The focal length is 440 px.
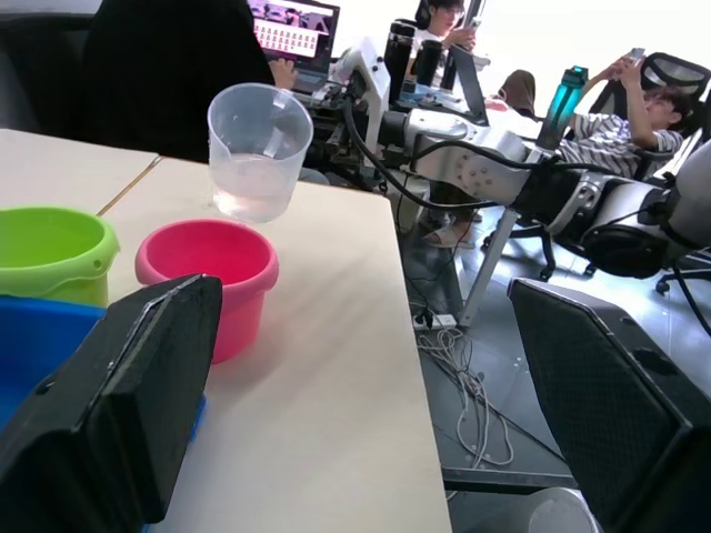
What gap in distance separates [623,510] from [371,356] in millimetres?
351

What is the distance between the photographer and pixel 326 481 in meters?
0.300

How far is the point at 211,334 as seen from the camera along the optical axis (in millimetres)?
97

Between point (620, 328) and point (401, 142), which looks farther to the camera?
point (401, 142)

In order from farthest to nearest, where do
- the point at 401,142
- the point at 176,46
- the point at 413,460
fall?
the point at 176,46, the point at 401,142, the point at 413,460

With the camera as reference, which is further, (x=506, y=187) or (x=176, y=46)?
(x=176, y=46)

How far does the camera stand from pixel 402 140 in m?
0.447

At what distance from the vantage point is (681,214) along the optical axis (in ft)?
1.070

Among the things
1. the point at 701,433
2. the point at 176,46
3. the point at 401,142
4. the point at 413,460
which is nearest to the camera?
the point at 701,433

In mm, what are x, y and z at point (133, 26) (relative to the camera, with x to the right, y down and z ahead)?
(-431, -471, 843)

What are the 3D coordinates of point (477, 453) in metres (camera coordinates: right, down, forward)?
(0.325, 0.495, 1.147)

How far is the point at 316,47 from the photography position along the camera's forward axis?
135.7 centimetres

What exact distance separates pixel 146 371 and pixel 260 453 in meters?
0.272

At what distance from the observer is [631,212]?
36.3cm

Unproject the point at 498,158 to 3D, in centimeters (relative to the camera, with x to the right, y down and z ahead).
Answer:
(13.3, -10.0, 39.9)

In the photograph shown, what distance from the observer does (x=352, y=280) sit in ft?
1.665

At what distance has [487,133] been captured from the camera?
0.429 metres

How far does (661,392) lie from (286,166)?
34.4cm

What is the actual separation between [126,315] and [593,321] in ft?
0.261

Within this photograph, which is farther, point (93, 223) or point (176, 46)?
point (176, 46)

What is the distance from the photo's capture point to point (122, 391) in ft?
0.193

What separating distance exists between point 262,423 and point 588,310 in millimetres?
294

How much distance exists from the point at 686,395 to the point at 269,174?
0.353 meters
